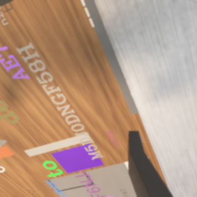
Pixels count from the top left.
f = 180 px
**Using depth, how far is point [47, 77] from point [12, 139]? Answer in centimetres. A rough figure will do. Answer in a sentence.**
A straight line from point [47, 77] to point [12, 139] would be 8 cm long.

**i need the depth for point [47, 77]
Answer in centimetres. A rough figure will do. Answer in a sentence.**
Along the camera's viewing axis, point [47, 77] is 14 cm out.

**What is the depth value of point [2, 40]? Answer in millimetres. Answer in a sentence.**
The depth of point [2, 40] is 130 mm.

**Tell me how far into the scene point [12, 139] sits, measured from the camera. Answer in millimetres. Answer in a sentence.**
The depth of point [12, 139] is 183 mm.

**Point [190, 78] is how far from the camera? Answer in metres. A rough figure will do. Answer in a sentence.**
The range from the camera to point [190, 78] is 0.13 m.

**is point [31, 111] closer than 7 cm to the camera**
No.

